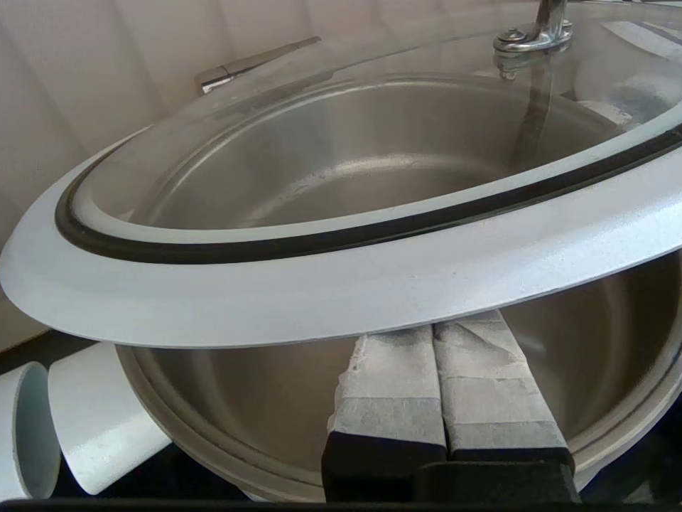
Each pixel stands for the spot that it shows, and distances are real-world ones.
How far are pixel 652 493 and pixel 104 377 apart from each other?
303 mm

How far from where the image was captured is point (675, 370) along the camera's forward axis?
0.175 metres

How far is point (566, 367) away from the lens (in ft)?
0.914

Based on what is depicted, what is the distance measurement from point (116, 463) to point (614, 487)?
0.870ft

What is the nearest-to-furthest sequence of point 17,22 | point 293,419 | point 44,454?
point 44,454
point 293,419
point 17,22

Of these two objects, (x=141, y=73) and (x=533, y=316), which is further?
(x=141, y=73)

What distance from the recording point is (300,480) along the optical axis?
16.7 cm

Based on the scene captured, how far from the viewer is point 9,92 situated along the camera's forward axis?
38.0 centimetres

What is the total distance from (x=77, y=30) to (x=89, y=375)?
0.943 ft

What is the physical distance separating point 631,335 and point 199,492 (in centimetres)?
27.0

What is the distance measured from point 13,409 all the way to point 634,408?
0.273 meters

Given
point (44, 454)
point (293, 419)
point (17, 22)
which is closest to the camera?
point (44, 454)

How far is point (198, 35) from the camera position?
0.418 metres

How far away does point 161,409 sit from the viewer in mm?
197

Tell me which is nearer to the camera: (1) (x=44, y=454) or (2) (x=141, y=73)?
(1) (x=44, y=454)

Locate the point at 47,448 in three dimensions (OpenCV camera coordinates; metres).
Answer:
(-0.145, 0.096, 0.240)

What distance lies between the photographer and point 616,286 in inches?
10.94

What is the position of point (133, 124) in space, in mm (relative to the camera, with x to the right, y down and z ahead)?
(-185, -119, 434)

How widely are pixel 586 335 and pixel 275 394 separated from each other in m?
0.205

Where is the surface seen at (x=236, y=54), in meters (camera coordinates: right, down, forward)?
(-0.096, -0.187, 0.439)

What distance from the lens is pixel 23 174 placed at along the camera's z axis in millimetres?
414

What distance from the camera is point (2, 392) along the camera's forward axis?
23.6 centimetres
